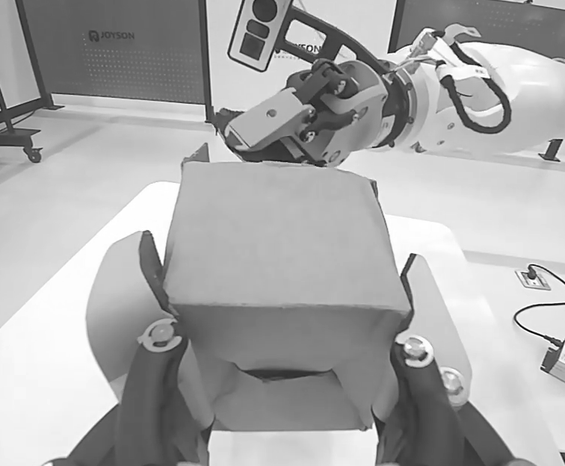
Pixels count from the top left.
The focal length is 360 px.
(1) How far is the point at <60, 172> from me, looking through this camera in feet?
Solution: 7.2 feet
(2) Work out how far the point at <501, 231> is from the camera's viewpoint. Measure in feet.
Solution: 6.3 feet
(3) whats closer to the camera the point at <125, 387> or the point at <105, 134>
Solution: the point at <125, 387>
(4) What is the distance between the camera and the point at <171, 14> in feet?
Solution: 9.2 feet
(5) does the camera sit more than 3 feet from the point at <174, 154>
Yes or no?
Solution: yes
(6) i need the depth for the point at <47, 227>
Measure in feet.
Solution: 5.5 feet
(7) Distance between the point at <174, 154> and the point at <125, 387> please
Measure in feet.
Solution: 8.6 feet
